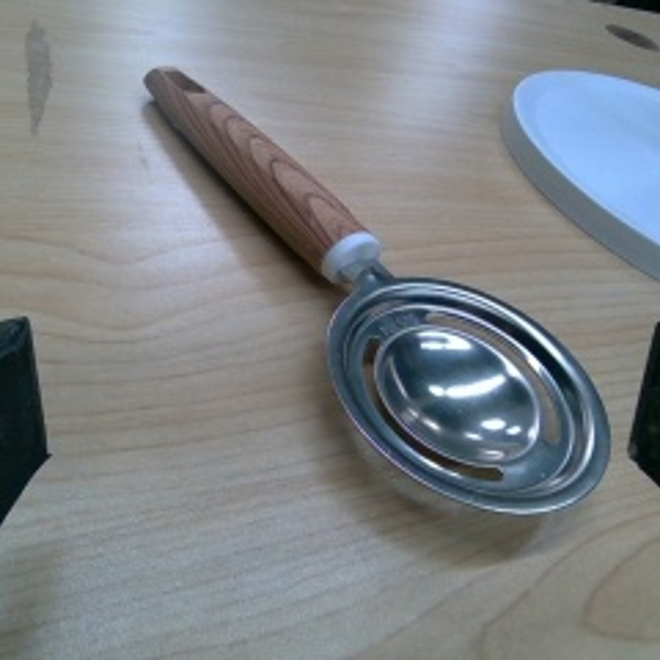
Side to side, the width of the handle at (290,199) is about 18 millimeters.
Looking through the camera, the handle at (290,199) is about 178 millimeters away.
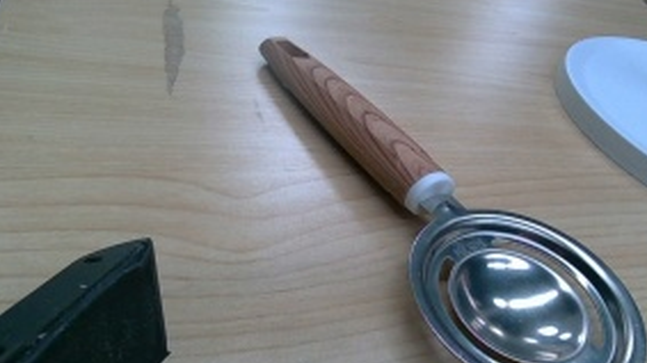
Looking through the camera, the handle is about 177 millimeters away.
